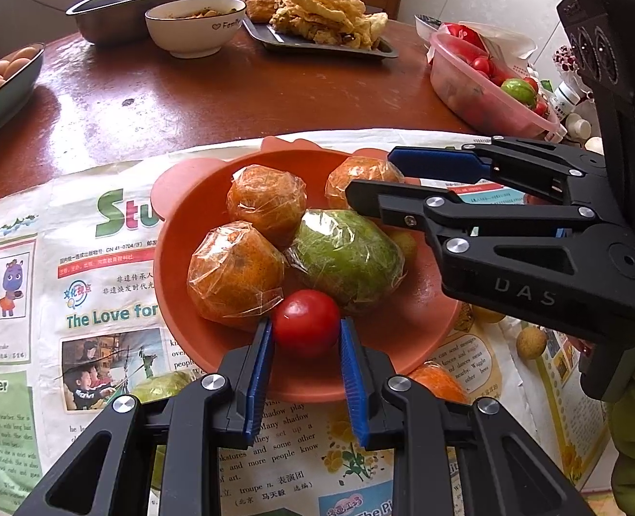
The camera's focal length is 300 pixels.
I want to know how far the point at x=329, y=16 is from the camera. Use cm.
I'd say 28.6cm.

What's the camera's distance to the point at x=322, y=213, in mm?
The depth is 135mm.

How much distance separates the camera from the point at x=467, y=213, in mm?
94mm, roughly.

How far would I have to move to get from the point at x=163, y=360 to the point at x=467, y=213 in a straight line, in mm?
141mm

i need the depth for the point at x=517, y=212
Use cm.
Close to 8.6cm.

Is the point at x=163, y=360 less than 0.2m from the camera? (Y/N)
Y

